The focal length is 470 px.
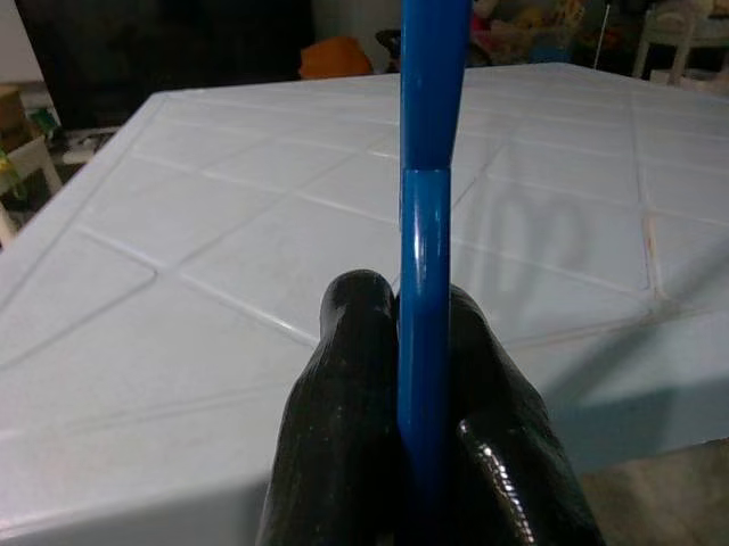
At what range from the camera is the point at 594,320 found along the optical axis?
0.655 feet

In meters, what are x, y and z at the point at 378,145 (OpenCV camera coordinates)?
(0.010, -0.119, 0.436)

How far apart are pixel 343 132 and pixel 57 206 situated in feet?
0.87

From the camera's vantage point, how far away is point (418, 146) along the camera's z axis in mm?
63

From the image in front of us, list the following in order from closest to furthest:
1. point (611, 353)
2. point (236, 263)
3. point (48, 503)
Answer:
point (48, 503) → point (611, 353) → point (236, 263)

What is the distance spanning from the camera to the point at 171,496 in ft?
0.43

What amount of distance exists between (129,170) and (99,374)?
0.29m

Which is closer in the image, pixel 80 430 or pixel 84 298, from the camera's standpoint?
pixel 80 430

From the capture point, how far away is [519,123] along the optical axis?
0.49 m

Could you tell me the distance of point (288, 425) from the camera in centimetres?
6.3

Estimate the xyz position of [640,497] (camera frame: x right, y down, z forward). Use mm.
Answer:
(526, 436, 891)

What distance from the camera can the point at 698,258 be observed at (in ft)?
0.80

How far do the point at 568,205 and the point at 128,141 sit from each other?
44.4 cm

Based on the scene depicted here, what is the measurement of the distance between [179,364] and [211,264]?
0.08 meters

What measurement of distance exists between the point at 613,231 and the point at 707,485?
0.93m

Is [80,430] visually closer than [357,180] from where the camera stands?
Yes

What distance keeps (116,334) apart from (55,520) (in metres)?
0.09

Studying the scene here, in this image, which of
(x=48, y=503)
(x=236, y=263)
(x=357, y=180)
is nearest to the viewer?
(x=48, y=503)

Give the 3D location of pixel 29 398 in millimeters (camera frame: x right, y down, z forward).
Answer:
(-125, 47, 171)

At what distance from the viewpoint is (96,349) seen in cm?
19.4

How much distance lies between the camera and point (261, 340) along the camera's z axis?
0.19 meters

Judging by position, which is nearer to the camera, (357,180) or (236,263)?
(236,263)

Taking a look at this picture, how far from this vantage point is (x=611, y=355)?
0.592ft
